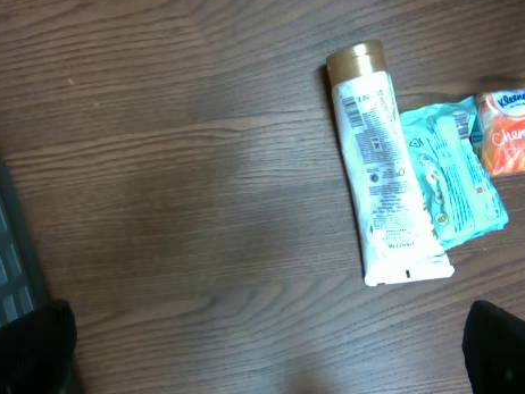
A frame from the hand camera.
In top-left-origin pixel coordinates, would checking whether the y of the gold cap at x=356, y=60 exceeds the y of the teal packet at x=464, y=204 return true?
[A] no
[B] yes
A
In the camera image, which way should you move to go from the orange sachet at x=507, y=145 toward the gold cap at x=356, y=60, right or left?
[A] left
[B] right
A
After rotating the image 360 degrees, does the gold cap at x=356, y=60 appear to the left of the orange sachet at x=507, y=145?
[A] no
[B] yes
B
